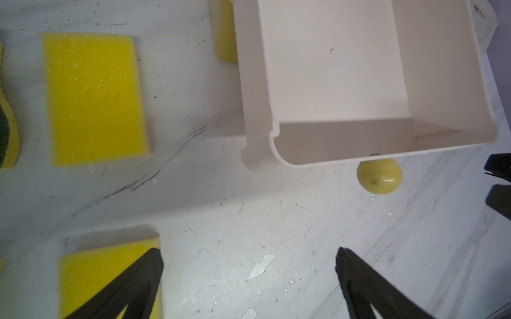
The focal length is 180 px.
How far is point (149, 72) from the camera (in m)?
0.20
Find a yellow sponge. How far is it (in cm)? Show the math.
Pixel: (94, 96)
Endpoints: (88, 33), (101, 162)
Apparent span = √((101 - 88)² + (162 - 33)²) = 130 px
Real span ≈ 11.6 cm
Depth = focal length × real span / apparent span = 180 × 11.6 / 130 = 16.1 cm
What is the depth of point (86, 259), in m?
0.14
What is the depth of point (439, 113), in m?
0.18
